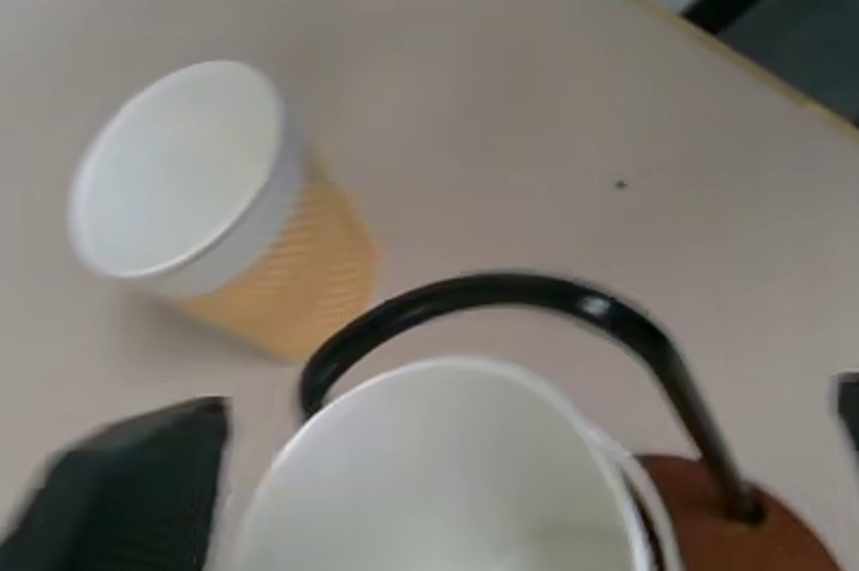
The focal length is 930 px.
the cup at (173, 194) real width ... 6.7cm.
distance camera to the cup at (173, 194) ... 26.9cm.
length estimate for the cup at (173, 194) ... 9.6cm.
